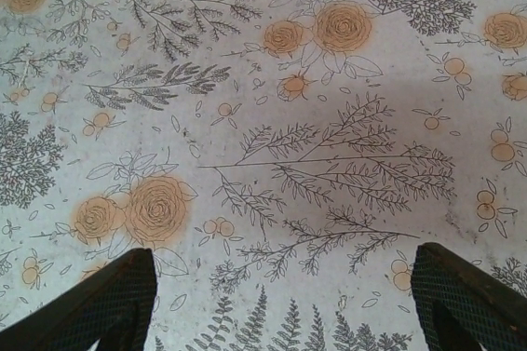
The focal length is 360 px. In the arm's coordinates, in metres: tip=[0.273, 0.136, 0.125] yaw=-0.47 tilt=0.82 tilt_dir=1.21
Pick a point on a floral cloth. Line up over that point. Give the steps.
Floral cloth: pixel (285, 101)
Spot straight below the gripper: (308, 267)
Gap right in the picture ~ -0.011 m
Gap up in the picture ~ 0.103 m
Picture right, in the arm's axes = (cos(yaw), sin(yaw)) = (cos(-0.47), sin(-0.47)) = (0.892, -0.453)
Picture up, in the arm's axes = (-sin(yaw), cos(yaw)) = (0.453, 0.892)
Move = gap right * picture right + gap up * picture up = -0.011 * (0.892, -0.453) + 0.103 * (0.453, 0.892) = (0.037, 0.097) m
New position = tip + move = (0.273, 0.136) + (0.037, 0.097) = (0.310, 0.233) m
Length of the move = sqrt(0.037**2 + 0.097**2) = 0.104 m
Lined up before the move (within 0.02 m)? 0.104 >= 0.02, so no
